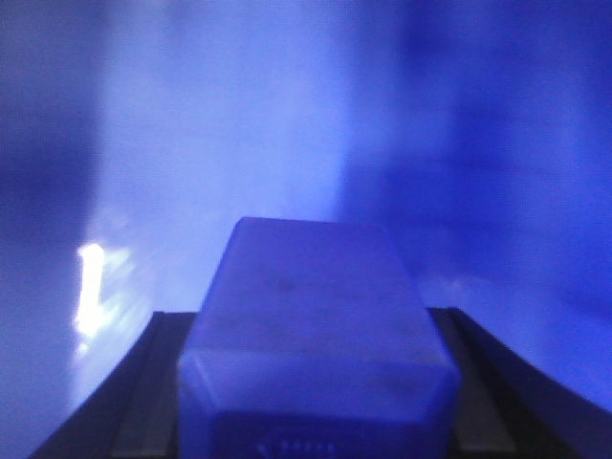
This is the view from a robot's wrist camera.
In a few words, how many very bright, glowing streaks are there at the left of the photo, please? One bright streak
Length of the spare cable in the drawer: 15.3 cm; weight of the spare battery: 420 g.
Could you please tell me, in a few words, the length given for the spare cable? 15.3 cm
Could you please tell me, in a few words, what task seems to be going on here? Gripping a blue block-like object
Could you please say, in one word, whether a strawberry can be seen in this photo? No
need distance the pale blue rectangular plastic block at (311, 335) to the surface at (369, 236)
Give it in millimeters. 40
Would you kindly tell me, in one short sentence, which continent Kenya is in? Kenya is in Africa.
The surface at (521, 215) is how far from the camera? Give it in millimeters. 255
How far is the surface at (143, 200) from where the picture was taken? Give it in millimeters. 231
